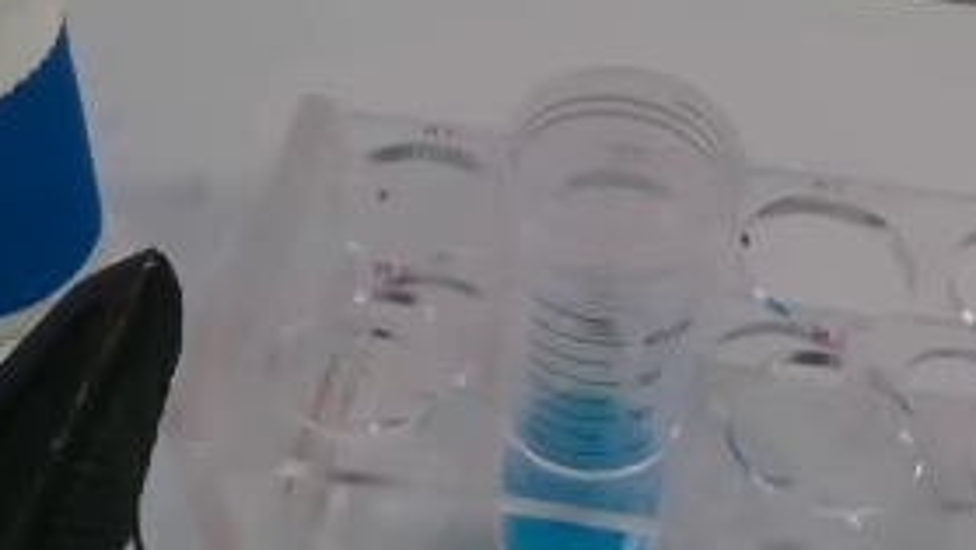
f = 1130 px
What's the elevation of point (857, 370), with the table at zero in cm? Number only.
6.5

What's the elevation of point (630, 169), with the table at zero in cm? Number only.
11.2

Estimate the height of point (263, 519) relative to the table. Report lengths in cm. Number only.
0.0

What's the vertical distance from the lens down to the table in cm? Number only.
21.0

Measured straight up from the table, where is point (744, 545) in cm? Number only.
4.0

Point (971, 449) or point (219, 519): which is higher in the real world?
point (971, 449)

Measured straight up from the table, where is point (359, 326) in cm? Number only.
6.5

